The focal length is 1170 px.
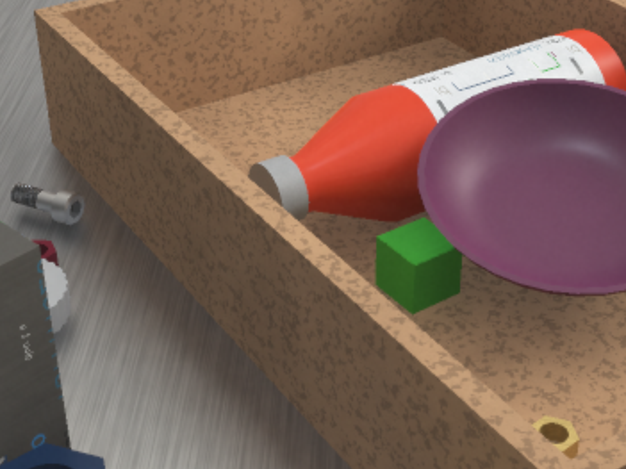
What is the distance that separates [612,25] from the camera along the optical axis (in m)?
0.59

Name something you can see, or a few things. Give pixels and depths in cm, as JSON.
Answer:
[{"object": "block", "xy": [418, 266], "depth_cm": 47.9}, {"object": "bowl", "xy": [569, 186], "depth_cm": 51.5}, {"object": "bolt", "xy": [50, 202], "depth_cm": 55.2}]

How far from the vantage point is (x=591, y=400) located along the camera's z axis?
44.8cm

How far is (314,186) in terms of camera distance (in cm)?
50.9

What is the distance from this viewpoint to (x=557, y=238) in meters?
0.49

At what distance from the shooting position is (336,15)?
26.30 inches

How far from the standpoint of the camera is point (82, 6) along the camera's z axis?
58.1 centimetres
